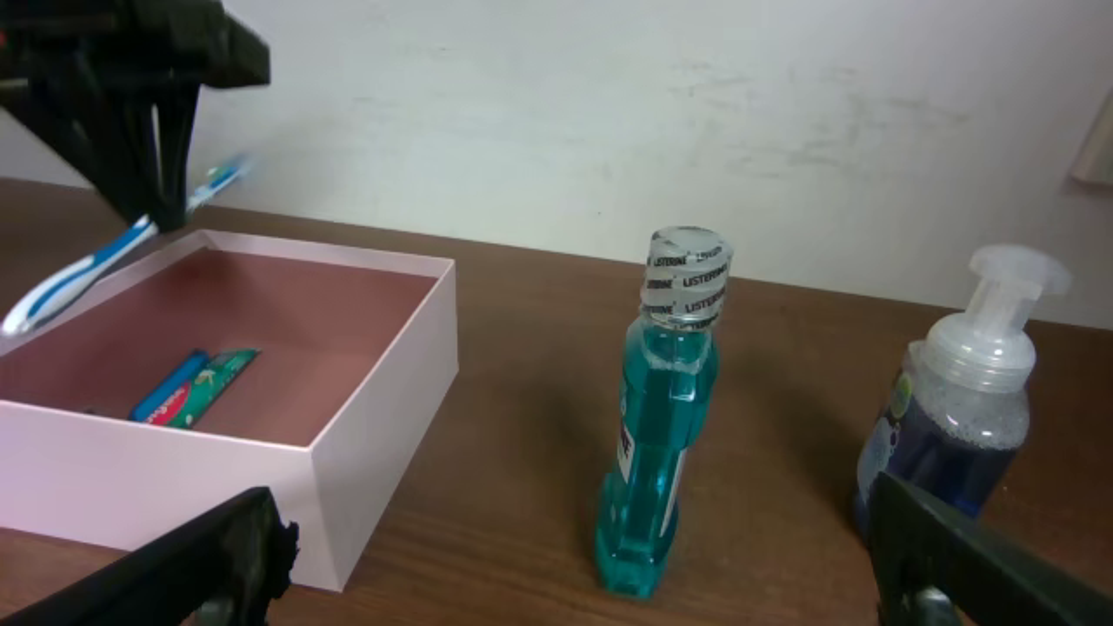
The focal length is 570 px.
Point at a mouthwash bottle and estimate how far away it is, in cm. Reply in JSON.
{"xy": [670, 366], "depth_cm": 21.2}
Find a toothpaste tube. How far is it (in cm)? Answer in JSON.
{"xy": [179, 411], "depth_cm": 34.9}
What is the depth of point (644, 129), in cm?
56.2
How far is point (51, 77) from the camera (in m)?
0.228
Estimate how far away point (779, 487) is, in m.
0.346
